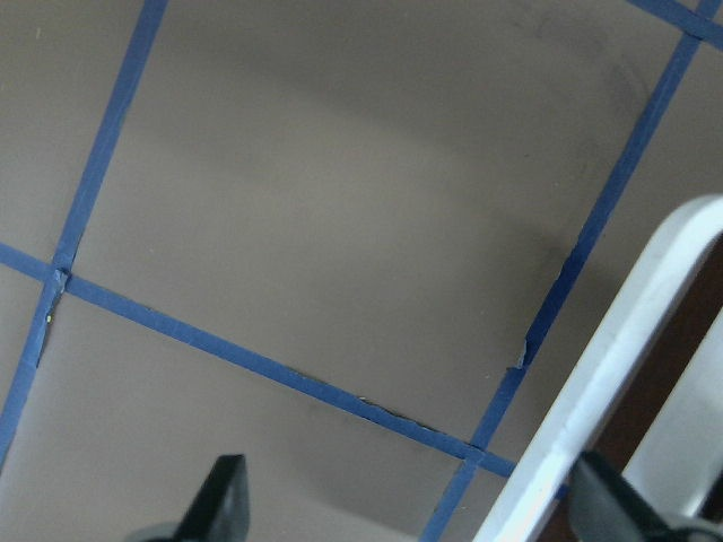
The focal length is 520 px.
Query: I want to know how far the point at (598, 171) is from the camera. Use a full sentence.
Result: From where the picture was taken, the point at (598, 171) is about 0.262 metres away.
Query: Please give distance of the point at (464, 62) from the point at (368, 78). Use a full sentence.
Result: In the real scene, the point at (464, 62) and the point at (368, 78) are separated by 0.047 metres, point to point.
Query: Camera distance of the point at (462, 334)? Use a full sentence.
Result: Measured from the camera, the point at (462, 334) is 0.276 metres away.
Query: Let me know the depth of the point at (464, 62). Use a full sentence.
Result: In this image, the depth of the point at (464, 62) is roughly 0.251 metres.
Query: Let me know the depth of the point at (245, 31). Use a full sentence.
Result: The distance between the lens and the point at (245, 31) is 0.247 metres.
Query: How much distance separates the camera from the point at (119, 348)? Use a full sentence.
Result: The point at (119, 348) sits 0.274 metres from the camera.
